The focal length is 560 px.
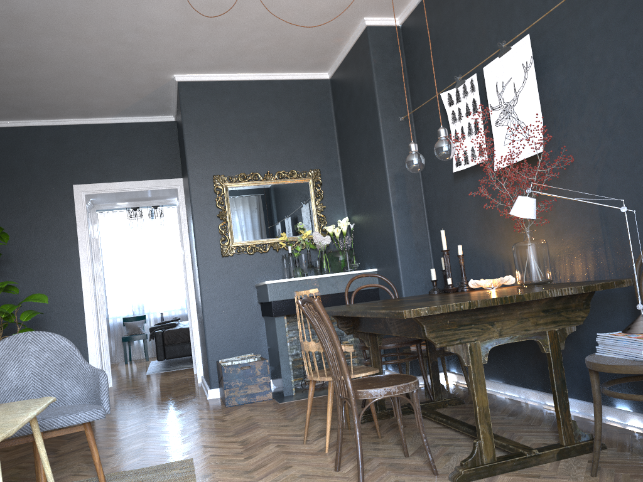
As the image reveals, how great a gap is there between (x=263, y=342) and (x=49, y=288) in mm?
2413

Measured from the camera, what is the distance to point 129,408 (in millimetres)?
5014

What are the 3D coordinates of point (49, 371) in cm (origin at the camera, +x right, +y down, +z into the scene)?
(-142, 64, 291)

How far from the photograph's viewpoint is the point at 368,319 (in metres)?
3.17

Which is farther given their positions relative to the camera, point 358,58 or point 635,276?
point 358,58

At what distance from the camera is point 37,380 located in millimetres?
2888

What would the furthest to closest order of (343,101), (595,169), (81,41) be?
(343,101)
(81,41)
(595,169)

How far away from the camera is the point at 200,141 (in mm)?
5223

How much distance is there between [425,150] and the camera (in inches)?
175

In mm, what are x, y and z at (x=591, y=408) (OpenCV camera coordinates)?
(1406, 826, 2903)

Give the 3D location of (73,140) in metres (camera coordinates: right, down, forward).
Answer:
(-2.67, -1.18, 6.01)

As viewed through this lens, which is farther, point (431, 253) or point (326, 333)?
point (431, 253)

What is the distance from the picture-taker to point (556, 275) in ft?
10.2

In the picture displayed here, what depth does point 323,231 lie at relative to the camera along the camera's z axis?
214 inches

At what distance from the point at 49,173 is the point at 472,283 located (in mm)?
4756

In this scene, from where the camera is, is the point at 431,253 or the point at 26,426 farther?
the point at 431,253

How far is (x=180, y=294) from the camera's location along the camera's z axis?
10495 millimetres

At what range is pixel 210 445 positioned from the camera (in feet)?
10.9

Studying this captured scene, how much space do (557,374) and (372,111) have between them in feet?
9.38

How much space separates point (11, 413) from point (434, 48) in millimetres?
3592

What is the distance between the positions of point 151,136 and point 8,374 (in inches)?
154

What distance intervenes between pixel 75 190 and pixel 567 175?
4931mm

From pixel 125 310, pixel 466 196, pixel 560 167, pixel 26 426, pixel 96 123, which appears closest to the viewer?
pixel 26 426
